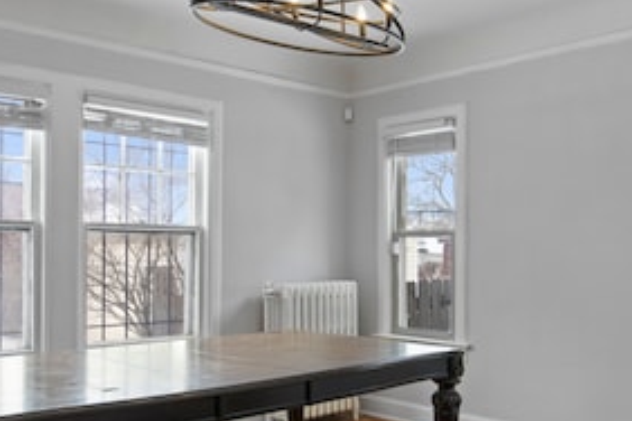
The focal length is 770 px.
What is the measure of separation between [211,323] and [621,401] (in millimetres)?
2529

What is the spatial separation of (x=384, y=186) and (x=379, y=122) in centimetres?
47

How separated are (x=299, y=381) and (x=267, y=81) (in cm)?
308

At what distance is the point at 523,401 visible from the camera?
4.61 m

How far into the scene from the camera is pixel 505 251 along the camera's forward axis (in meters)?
4.76

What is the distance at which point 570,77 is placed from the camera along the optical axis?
14.7 ft

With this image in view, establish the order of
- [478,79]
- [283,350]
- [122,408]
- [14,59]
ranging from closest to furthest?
[122,408]
[283,350]
[14,59]
[478,79]

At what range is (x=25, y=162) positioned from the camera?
430 centimetres

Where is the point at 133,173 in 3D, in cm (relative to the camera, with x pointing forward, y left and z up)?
(475, 111, 22)

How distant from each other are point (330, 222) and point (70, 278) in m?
2.04

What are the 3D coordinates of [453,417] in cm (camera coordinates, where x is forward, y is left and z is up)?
(321, -59, -88)

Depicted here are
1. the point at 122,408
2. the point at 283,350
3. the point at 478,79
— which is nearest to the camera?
the point at 122,408

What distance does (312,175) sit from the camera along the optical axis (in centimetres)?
562

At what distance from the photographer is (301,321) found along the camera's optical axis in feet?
17.0

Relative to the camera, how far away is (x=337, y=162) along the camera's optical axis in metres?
5.77

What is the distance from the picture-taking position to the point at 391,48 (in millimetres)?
3050

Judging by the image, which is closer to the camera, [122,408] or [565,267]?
[122,408]

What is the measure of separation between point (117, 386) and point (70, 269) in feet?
6.96

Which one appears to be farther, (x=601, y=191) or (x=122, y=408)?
(x=601, y=191)

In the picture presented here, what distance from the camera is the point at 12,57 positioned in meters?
4.20

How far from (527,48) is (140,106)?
2375mm

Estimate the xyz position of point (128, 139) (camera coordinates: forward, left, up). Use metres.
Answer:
(4.72, 1.13, 0.42)
